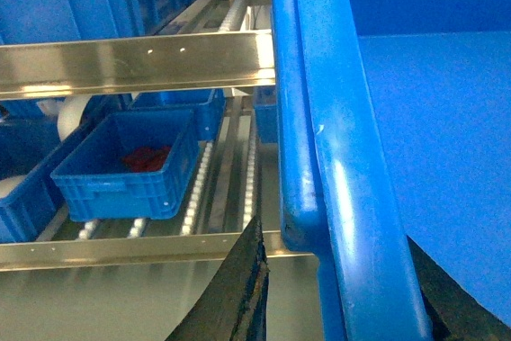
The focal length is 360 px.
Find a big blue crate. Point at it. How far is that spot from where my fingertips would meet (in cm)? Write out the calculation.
Where the fingertips would meet: at (308, 229), depth ≈ 10.0 cm
Big blue crate: at (100, 189), depth ≈ 98.9 cm
Ahead = object depth - fingertip depth = 98.9 - 10.0 = 88.9 cm
Right of the fingertips ≈ -49.1 cm
Down from the fingertips ≈ 9.2 cm
Total distance = √(ahead² + right² + down²) = √(88.9² + (-49.1)² + 9.2²) = 102.0 cm
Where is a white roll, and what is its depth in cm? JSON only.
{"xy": [74, 105], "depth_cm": 125.3}
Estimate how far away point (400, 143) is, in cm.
26.9
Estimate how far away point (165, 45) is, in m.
0.602
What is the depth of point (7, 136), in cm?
129.6
